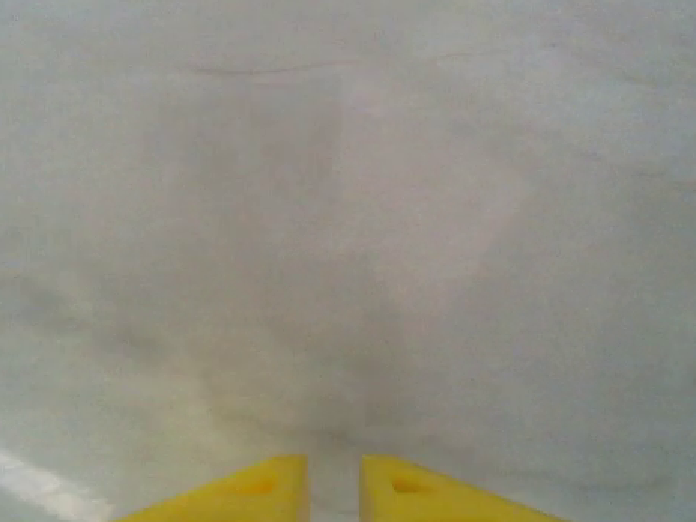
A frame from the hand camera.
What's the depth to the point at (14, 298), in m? 0.091 m.
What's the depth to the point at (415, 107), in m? 0.096 m.
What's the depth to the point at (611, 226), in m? 0.106 m.
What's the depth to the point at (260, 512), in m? 0.071 m.
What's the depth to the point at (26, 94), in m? 0.085 m.
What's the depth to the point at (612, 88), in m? 0.101 m.
